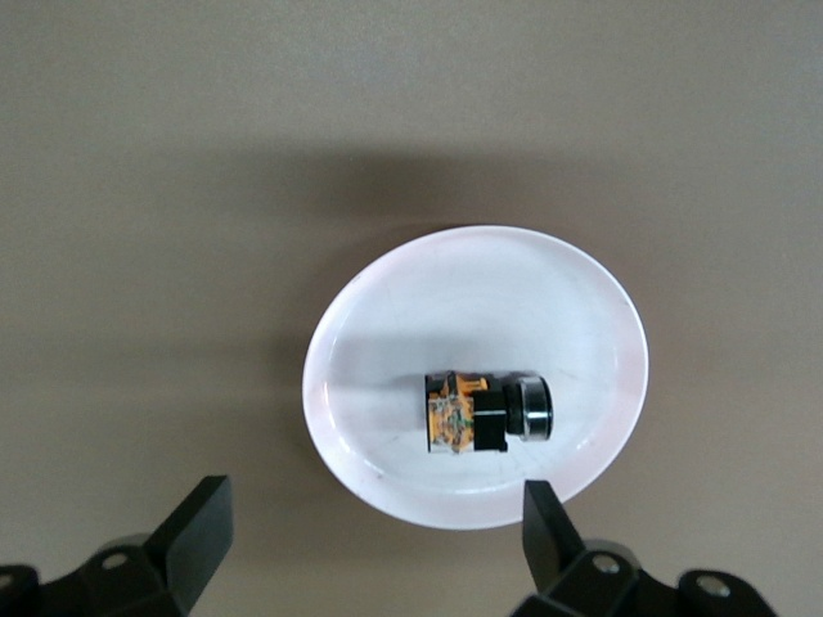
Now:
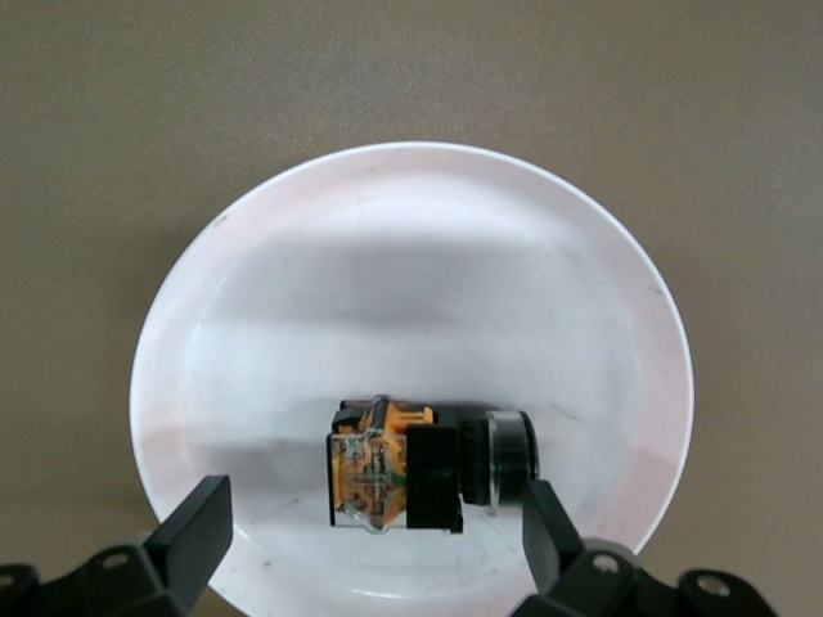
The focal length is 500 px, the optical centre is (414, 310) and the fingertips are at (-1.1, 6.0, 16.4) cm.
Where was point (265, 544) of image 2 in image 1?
[378, 464]
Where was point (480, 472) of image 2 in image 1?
[518, 416]
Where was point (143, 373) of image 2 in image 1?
[308, 370]
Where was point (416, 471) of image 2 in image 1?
[479, 418]
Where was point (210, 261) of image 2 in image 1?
[345, 300]
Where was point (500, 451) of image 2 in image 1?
[529, 403]
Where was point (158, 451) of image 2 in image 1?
[316, 414]
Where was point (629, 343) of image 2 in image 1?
[608, 331]
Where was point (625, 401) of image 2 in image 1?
[606, 366]
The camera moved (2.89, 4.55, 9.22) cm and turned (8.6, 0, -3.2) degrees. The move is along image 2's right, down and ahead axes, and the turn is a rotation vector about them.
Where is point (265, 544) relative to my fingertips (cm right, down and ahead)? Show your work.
In image 1: (378, 464)
Lens distortion: small
Without the rotation = (378, 464) rotated by (-8.6, 0, 3.2) degrees = (365, 548)
Disparity in x = 365 − 265 = 100 px
Pixels from centre = 365 − 414 = -49 px
Depth = (focal length × move right − pixels from centre × move ahead) ÷ disparity = (500 × 2.89 − (-49) × 9.22) ÷ 100 = (1445 − (-451.78)) ÷ 100 = 1896.78 ÷ 100 = 19.0 cm
Right of the camera = (x − centre x) × depth ÷ focal length = (265 − 414) × 19.0 ÷ 500 = -5.7 cm
Down from the camera = (y − centre y) × depth ÷ focal length = (544 − 310) × 19.0 ÷ 500 = 8.9 cm
Offset = (right, down, depth) − fingertips = (-5.7, 8.9, 19.0) − (-1.1, 6.0, 16.4) = (-4.6, 2.9, 2.6) cm
Would the fingertips close on that exact spot? no
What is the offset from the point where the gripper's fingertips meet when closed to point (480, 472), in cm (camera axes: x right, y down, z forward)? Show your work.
In image 1: (518, 416)
Lens distortion: small
Without the rotation = (518, 416) rotated by (-8.6, 0, 3.2) degrees = (514, 504)
Disparity in x = 514 − 480 = 34 px
Pixels from centre = 514 − 414 = 100 px
Depth = (focal length × move right − pixels from centre × move ahead) ÷ disparity = (500 × 2.89 − 100 × 9.22) ÷ 34 = (1445 − 922) ÷ 34 = 523 ÷ 34 = 15.4 cm
Right of the camera = (x − centre x) × depth ÷ focal length = (480 − 414) × 15.4 ÷ 500 = 2.0 cm
Down from the camera = (y − centre y) × depth ÷ focal length = (472 − 310) × 15.4 ÷ 500 = 5.0 cm
Offset = (right, down, depth) − fingertips = (2.0, 5.0, 15.4) − (-1.1, 6.0, 16.4) = (3.1, -1.0, -1.0) cm
Would the fingertips close on that exact spot? maybe
